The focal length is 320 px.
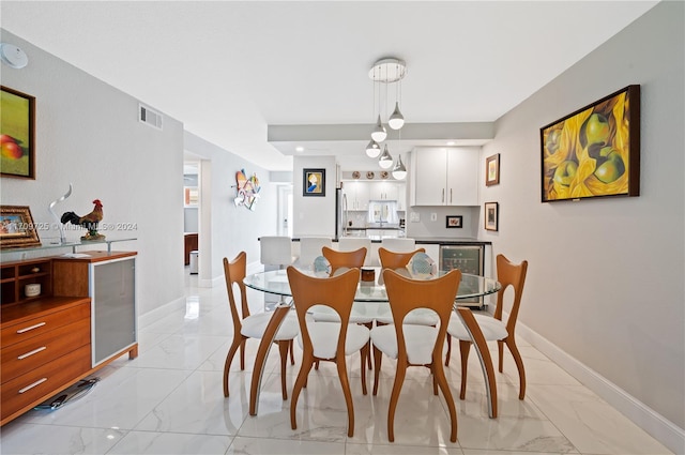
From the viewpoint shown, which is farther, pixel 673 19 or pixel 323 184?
pixel 323 184

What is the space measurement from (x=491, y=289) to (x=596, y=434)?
966 millimetres

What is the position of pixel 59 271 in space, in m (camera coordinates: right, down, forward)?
(-2.10, 0.33, 2.34)

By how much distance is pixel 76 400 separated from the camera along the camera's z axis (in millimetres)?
2133

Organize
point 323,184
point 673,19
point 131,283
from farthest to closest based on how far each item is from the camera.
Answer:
point 323,184 → point 131,283 → point 673,19

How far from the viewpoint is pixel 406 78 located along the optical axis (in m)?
2.83

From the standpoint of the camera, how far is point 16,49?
2152 mm

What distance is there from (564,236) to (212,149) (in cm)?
525

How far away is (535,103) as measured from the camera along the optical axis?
3137 mm

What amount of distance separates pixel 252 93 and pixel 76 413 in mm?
2934

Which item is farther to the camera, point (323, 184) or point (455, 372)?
point (323, 184)

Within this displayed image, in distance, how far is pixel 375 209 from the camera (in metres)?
7.48

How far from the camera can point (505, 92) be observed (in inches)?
125

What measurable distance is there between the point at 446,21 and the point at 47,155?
10.1 feet

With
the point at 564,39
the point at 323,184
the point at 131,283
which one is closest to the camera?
the point at 564,39

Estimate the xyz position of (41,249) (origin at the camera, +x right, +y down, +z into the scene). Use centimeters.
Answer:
(-212, 16, 221)

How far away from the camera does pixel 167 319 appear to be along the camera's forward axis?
3.83 m

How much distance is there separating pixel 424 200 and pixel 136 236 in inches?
147

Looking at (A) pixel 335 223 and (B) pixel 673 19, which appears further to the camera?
(A) pixel 335 223

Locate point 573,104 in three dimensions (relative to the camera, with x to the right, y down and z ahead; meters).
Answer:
(1.87, -1.00, 2.56)

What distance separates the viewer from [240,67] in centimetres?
264

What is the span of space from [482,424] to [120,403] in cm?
235

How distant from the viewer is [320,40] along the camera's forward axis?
2221 millimetres
